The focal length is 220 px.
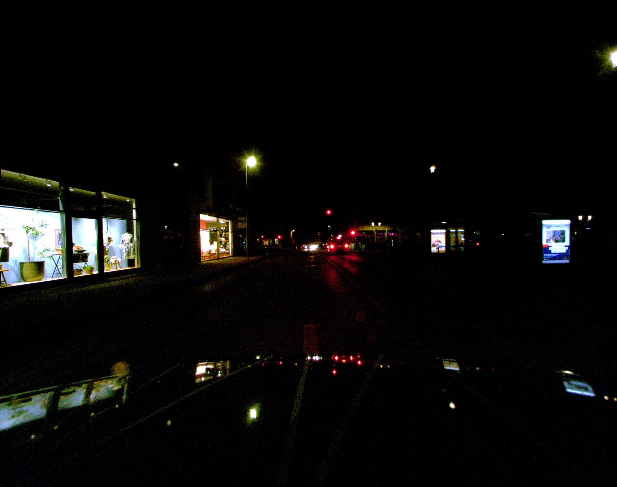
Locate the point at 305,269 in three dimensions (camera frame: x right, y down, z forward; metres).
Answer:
(-0.29, 1.42, 13.13)

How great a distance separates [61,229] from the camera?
7.84m

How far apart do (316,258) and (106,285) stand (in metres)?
15.0

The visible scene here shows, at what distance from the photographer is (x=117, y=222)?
11.2 meters

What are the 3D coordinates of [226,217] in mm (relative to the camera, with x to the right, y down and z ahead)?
(-7174, -2474, 18661)

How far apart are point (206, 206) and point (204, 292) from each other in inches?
427

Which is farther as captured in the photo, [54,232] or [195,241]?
[195,241]

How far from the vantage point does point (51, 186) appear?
7.46 meters

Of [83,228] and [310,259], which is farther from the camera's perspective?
[310,259]

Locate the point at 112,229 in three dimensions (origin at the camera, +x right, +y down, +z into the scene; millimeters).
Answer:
(-8948, -757, 9816)

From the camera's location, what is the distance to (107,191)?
8706mm

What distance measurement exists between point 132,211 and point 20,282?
4477 mm

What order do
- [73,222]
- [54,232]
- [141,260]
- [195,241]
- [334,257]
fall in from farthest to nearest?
[334,257] > [195,241] > [141,260] > [73,222] > [54,232]

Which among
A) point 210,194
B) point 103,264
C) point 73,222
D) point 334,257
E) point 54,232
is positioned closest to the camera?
point 54,232

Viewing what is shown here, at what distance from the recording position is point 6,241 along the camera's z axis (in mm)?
6211

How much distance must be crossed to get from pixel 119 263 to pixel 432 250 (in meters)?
20.1

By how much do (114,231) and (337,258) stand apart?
1514 cm

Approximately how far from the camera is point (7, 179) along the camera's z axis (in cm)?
663

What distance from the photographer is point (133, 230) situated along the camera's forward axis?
33.7ft

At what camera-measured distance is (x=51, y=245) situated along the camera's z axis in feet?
24.8

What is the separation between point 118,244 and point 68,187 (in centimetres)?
339

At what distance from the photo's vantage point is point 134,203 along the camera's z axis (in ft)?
33.4
